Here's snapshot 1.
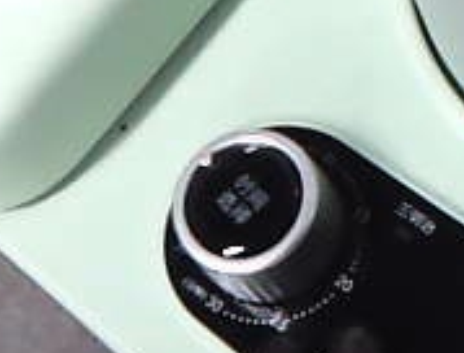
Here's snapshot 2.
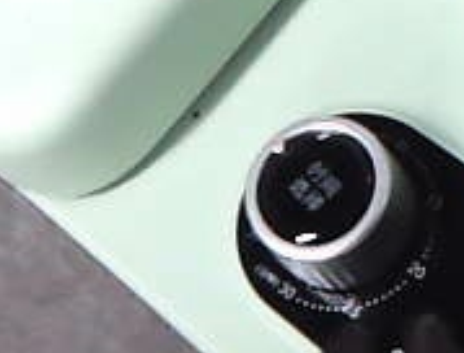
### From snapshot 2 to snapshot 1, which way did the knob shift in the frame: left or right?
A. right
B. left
B

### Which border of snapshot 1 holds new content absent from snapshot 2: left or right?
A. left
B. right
B

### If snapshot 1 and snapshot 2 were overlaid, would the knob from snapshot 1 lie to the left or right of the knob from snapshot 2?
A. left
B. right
A

